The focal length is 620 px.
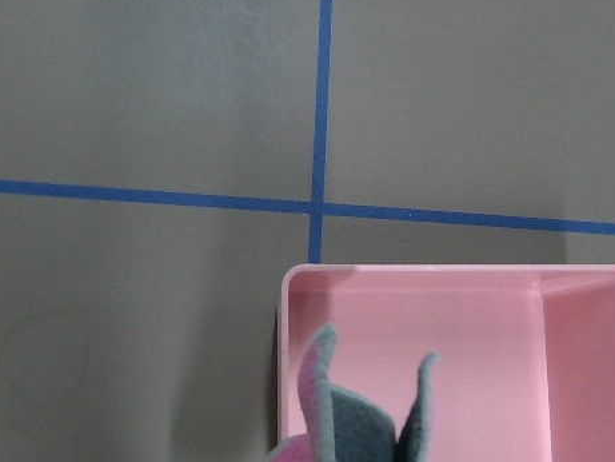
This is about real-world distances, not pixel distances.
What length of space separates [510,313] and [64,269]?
1.179 feet

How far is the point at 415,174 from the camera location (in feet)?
1.716

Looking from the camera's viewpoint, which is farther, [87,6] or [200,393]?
[87,6]

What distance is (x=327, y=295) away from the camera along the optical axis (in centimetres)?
49.0

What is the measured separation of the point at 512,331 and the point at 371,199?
0.161 meters

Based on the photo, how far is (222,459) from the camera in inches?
18.19

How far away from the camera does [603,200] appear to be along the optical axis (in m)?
0.548

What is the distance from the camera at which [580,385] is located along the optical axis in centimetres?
47.5

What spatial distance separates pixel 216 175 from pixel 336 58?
0.473 feet

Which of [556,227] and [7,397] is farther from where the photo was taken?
[556,227]

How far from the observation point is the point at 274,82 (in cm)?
51.5

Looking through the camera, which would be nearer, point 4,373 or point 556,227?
point 4,373

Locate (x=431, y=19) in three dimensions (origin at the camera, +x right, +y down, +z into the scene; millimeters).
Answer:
(108, -184, 548)

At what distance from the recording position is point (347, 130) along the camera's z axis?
519mm

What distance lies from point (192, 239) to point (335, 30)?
0.708 ft

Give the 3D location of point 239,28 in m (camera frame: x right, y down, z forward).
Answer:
(-0.056, -0.167, 0.517)

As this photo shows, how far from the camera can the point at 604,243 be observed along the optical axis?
542mm

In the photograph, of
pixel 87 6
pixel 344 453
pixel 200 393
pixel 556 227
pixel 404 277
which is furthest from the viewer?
pixel 556 227

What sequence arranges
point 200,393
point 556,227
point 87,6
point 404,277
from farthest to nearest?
point 556,227, point 87,6, point 200,393, point 404,277

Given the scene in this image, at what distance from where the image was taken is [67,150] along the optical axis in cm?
47.9

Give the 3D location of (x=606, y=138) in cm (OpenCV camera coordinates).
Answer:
(26.5, -8.2, 55.8)

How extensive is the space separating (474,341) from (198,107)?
0.295m

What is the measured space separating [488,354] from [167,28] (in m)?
0.374
